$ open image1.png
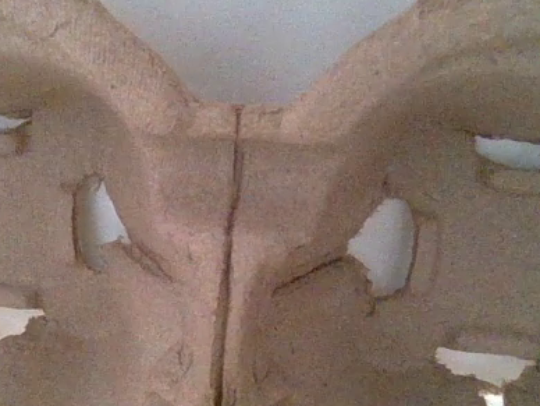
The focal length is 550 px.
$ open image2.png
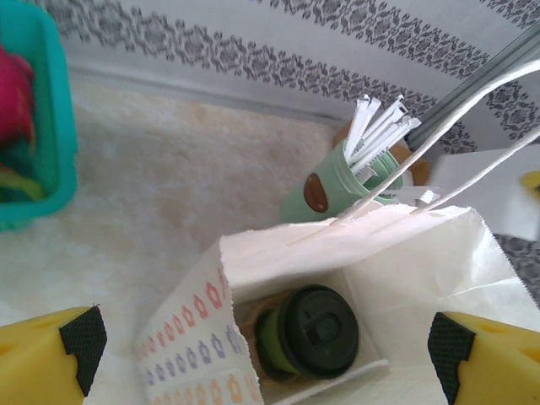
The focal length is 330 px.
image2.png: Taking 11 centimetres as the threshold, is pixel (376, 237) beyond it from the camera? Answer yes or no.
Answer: yes
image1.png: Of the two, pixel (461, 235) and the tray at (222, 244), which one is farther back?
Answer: pixel (461, 235)
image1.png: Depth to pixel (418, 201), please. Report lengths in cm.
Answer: ~11.6 centimetres
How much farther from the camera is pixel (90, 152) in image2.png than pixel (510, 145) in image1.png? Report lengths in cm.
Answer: 31.0 centimetres
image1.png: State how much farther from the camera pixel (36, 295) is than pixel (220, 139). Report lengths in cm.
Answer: ~4.5 centimetres
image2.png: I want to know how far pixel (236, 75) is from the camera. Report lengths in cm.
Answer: ~58.5 centimetres
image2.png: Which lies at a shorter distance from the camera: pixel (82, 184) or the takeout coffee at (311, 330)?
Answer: the takeout coffee at (311, 330)
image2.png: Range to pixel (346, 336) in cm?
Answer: ~31.6 centimetres
